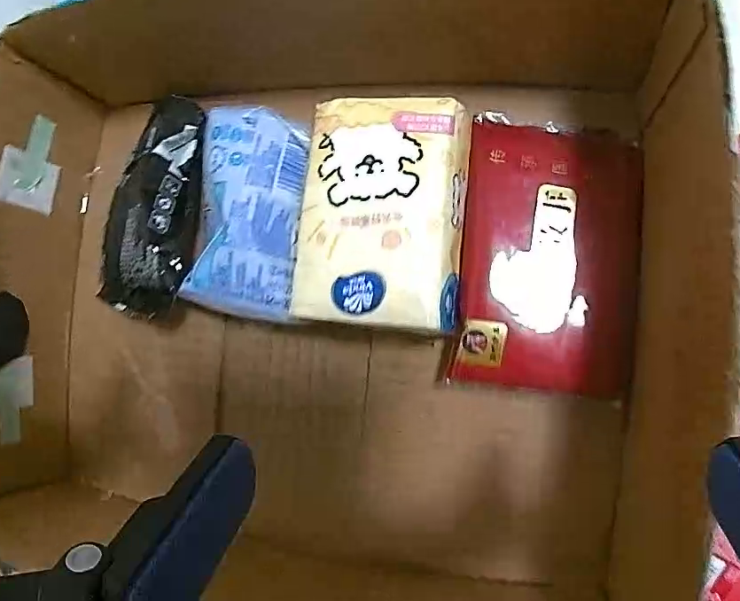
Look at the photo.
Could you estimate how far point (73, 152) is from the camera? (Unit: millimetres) 299 millimetres
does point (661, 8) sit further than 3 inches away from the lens yes
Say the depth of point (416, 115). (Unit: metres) 0.208 metres
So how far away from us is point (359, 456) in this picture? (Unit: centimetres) 25.7 centimetres
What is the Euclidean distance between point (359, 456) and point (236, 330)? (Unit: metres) 0.089 metres
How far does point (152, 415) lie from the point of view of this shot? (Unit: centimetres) 29.2 centimetres
